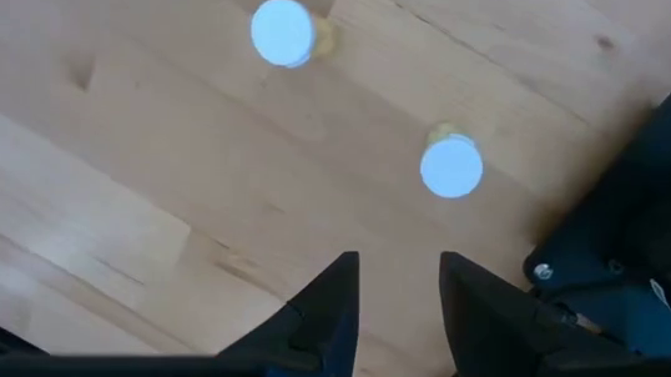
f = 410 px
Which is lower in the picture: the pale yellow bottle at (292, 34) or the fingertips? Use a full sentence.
The fingertips are lower in the picture.
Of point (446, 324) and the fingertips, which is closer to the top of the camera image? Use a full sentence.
The fingertips are nearer the top of the camera image than point (446, 324).
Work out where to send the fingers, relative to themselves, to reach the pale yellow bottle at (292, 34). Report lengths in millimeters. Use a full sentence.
The fingertips will meet the pale yellow bottle at (292, 34) after a gripper-frame move of 41 mm left, 60 mm up and 85 mm forward.
